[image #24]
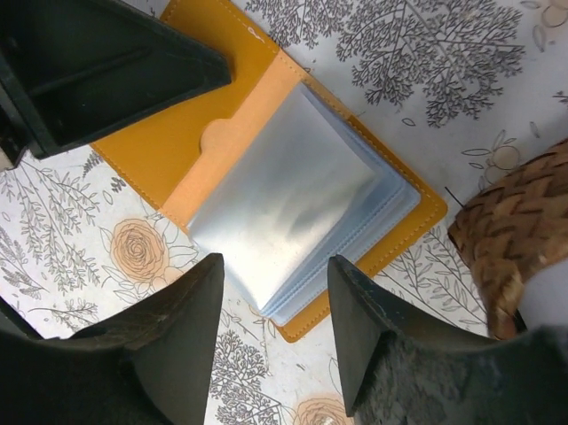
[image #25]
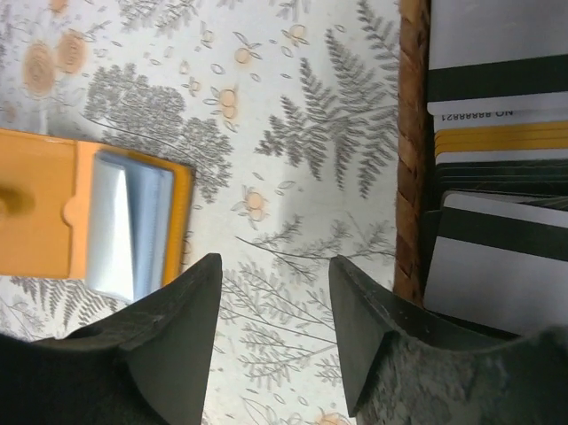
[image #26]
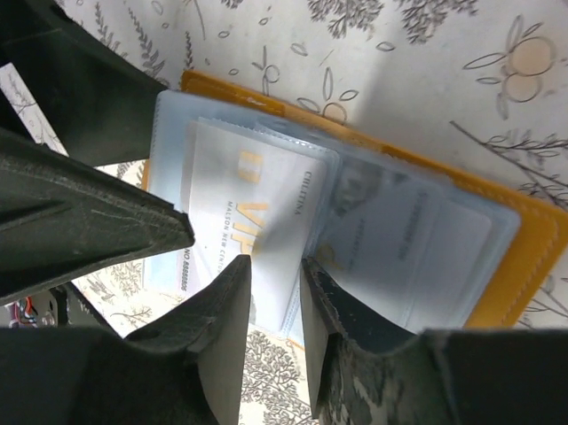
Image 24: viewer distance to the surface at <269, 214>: 165 millimeters
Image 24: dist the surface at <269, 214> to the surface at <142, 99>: 72 millimeters
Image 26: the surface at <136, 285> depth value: 259 millimeters
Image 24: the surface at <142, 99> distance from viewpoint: 161 millimeters
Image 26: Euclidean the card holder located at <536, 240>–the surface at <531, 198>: 12 millimeters
